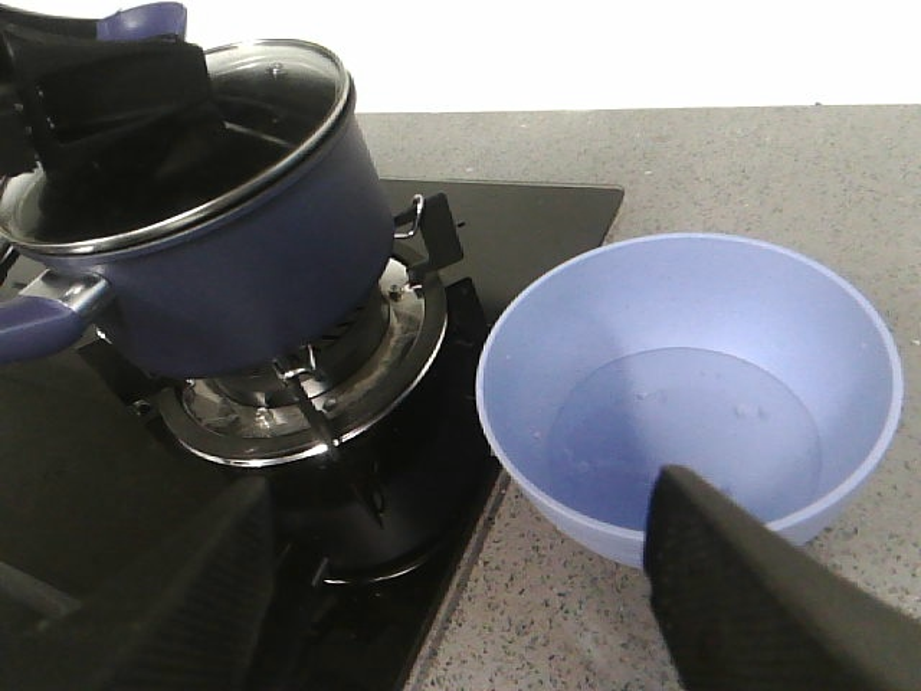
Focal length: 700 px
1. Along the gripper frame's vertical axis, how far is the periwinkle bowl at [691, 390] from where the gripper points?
0.067 meters down
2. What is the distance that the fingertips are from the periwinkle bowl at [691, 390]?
0.227 meters
